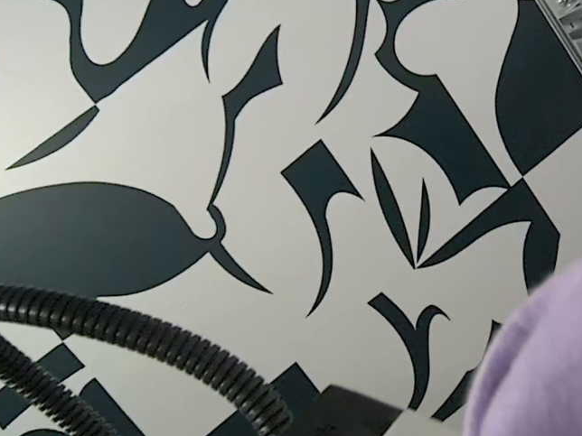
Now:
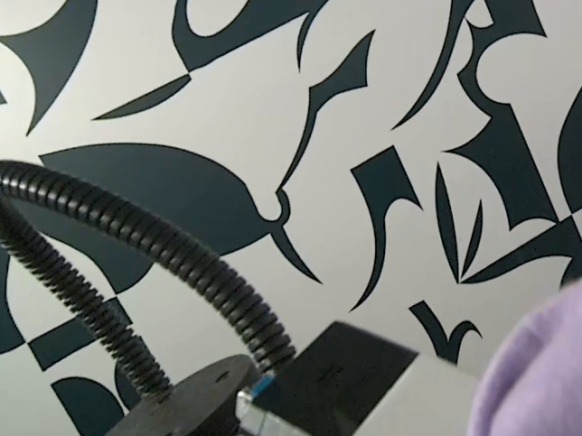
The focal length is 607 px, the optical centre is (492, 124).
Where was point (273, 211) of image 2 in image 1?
[207, 229]
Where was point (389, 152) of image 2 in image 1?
[318, 146]
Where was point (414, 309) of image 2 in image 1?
[373, 303]
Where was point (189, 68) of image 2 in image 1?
[94, 99]
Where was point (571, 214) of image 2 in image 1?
[522, 176]
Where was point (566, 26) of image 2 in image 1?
out of view
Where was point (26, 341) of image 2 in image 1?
out of view
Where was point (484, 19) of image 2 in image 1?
out of view
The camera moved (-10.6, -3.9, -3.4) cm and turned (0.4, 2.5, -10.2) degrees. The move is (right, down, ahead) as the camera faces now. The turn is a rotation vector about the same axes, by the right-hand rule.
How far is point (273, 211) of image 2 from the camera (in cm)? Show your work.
Same point in image 1: (207, 229)
Lens distortion: small, but non-square pixels can throw off triangulation
Depth: about 67.7 cm
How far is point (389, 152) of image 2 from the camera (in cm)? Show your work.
Same point in image 1: (318, 146)
Lens distortion: small
Without the rotation = (318, 146) rotated by (-0.4, -2.5, 10.2) degrees = (288, 117)
Disparity in x = 288 - 389 = -101 px
Pixels from centre = 288 - 492 = -204 px
Depth = (focal length * move right - pixels from centre * move ahead) / disparity = (607 * (-10.6) - (-204) * (-3.4)) / (-101) = (-6434.2 - 693.6) / (-101) = -7127.8 / (-101) = 70.6 cm
